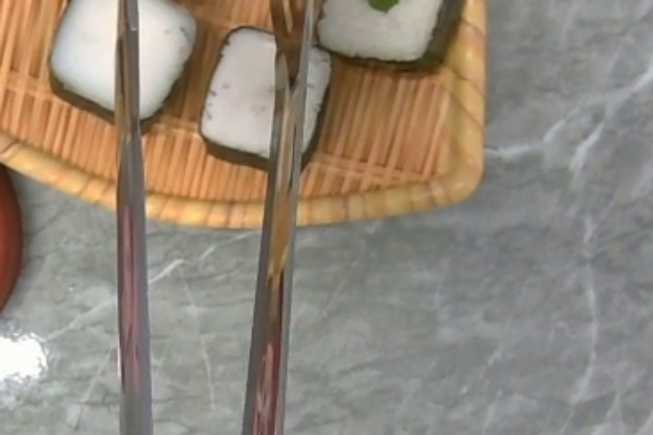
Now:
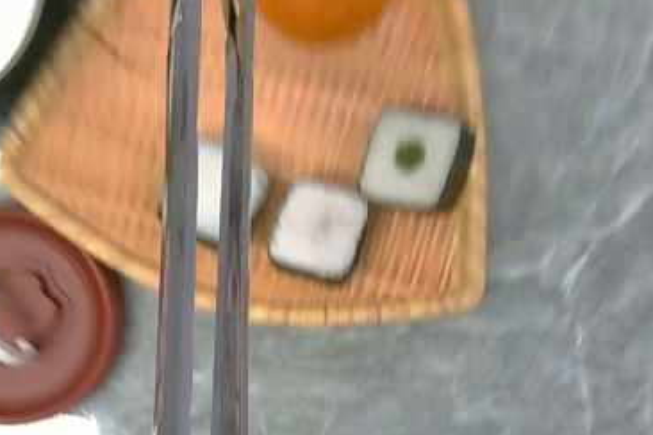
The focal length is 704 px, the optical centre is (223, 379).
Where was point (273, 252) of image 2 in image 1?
[207, 128]
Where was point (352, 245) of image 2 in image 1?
[310, 116]
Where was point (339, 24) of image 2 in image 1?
out of view
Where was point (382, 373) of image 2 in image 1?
[350, 285]
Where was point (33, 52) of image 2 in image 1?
out of view
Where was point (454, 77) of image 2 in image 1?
out of view
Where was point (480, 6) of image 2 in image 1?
out of view
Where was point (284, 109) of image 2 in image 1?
out of view
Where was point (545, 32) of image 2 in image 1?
out of view
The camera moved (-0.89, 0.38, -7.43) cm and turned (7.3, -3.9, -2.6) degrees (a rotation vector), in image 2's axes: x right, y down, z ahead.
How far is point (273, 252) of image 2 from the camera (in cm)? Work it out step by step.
In image 1: (207, 128)
Lens distortion: small
Corrected for the turn = (207, 128) rotated by (-7.3, 3.9, 2.6) degrees = (264, 226)
Parallax in y = 226 − 252 = -26 px
Pixels from centre = 226 − 379 = -153 px
Depth = (focal length × move down − pixels from centre × move ahead) ÷ parallax = (704 × 0.38 − (-153) × (-7.43)) ÷ (-26) = (267.52 − 1136.79) ÷ (-26) = -869.27 ÷ (-26) = 33.4 cm
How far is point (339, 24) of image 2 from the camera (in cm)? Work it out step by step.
In image 1: out of view, so can't triangulate
Depth ≈ 31.1 cm
